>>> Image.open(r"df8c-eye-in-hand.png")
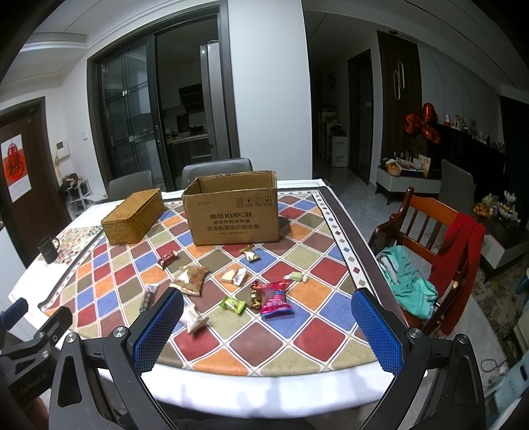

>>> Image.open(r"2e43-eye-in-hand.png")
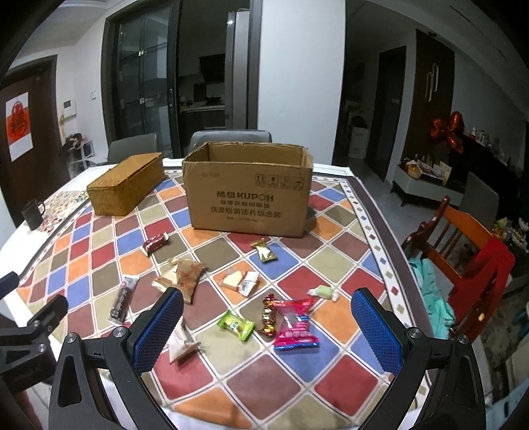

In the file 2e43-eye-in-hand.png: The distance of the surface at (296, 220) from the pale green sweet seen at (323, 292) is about fifteen centimetres.
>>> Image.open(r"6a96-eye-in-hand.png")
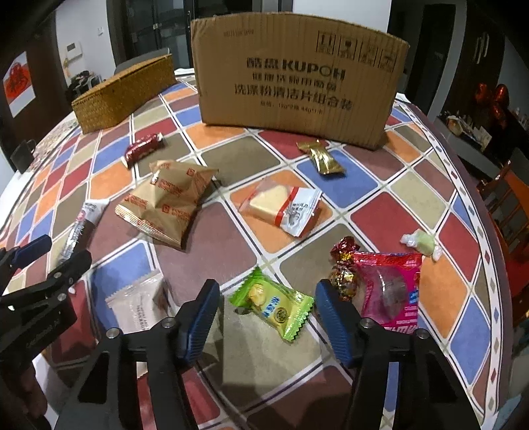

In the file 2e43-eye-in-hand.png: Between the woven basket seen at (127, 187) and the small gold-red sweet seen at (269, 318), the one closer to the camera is the small gold-red sweet.
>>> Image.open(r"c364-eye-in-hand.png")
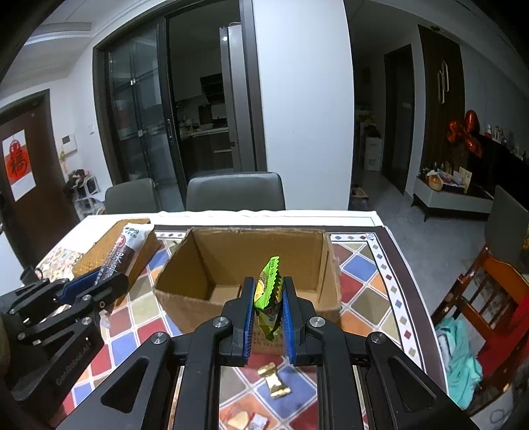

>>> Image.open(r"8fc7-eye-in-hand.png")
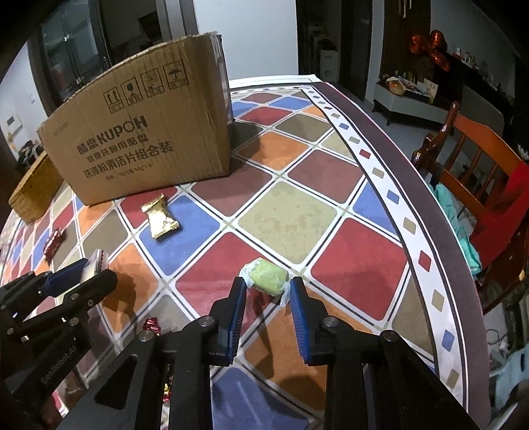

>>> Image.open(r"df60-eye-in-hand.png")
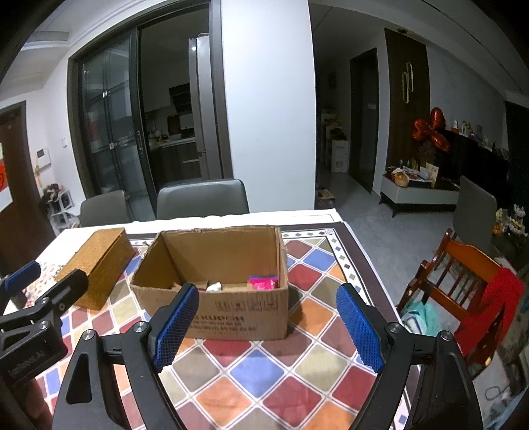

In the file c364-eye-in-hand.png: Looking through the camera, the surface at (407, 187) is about two hundred twenty centimetres away.
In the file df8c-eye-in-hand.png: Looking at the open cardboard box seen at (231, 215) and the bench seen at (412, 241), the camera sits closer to the open cardboard box.
